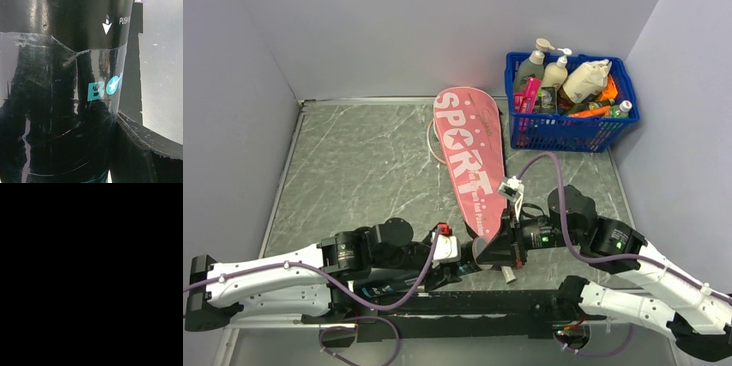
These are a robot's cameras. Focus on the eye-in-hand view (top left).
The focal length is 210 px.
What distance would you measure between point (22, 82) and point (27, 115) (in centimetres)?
1.4

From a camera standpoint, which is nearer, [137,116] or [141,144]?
[141,144]

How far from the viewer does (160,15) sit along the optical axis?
1.342 ft

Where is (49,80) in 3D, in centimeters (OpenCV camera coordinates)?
(-1.5, -0.4, 7.2)

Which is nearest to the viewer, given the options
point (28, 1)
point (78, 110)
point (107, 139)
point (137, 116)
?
point (28, 1)

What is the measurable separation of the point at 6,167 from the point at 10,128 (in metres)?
0.027

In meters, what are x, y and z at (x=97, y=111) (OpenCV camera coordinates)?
(0.002, 0.008, 0.087)

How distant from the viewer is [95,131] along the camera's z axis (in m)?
0.091

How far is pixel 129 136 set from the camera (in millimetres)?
95

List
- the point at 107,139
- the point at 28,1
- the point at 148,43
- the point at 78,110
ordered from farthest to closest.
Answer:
the point at 148,43 > the point at 107,139 > the point at 78,110 > the point at 28,1

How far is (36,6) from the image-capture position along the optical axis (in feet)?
0.199

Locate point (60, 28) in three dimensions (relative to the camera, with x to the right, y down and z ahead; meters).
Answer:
(-0.010, -0.020, 0.065)

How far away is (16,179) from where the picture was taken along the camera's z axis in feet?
0.321

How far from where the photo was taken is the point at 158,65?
384 mm

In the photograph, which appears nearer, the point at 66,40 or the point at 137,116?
the point at 66,40

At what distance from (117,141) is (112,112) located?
2.6cm

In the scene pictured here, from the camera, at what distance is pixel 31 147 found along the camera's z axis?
0.086 m

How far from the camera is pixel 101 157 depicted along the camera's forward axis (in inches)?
4.07

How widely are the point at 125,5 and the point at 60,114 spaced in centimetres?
4.7

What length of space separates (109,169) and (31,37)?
8.7 centimetres

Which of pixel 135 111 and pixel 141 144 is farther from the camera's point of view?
pixel 135 111

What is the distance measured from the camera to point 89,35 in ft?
0.227

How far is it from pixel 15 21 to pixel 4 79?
2.4 cm
